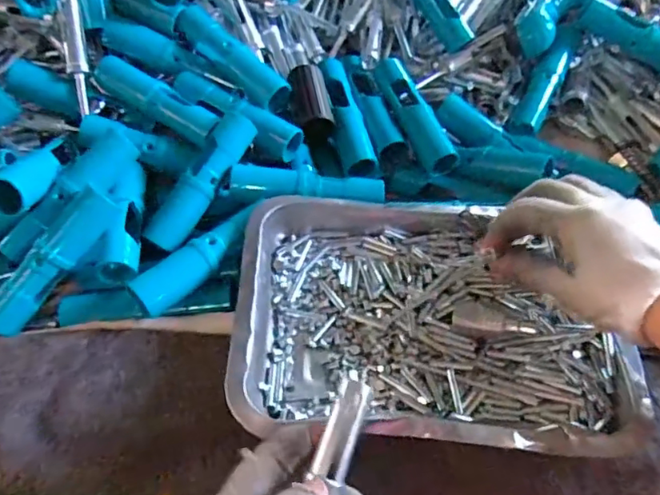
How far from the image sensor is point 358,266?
0.401 meters

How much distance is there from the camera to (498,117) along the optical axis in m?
0.546

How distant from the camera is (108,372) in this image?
0.368 m

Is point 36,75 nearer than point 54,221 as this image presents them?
No

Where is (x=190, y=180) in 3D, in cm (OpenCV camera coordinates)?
(-11.0, -5.3, 43.3)

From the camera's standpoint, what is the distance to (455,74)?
1.843ft

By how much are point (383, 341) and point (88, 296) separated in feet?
0.716

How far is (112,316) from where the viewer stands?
40.1 cm

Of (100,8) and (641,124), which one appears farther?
(641,124)

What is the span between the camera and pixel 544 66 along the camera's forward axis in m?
0.539

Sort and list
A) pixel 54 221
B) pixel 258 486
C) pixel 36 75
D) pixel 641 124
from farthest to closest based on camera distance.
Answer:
pixel 641 124
pixel 36 75
pixel 54 221
pixel 258 486

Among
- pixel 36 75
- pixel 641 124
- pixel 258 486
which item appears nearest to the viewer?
pixel 258 486

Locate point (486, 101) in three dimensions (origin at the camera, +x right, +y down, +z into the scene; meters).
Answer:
(0.155, -0.145, 0.551)

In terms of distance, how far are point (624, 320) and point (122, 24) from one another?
18.08 inches

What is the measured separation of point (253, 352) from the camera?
1.115 feet

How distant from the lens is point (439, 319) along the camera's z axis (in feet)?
1.236

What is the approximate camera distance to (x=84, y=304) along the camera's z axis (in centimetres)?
39.9

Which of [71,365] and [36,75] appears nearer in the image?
[71,365]

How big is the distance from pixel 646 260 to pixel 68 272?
0.373 metres

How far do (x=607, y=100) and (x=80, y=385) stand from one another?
21.55 inches

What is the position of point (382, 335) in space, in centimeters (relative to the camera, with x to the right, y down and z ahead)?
(3.5, 5.9, 36.7)

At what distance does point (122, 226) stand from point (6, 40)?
0.249 meters

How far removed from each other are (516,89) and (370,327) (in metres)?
0.310
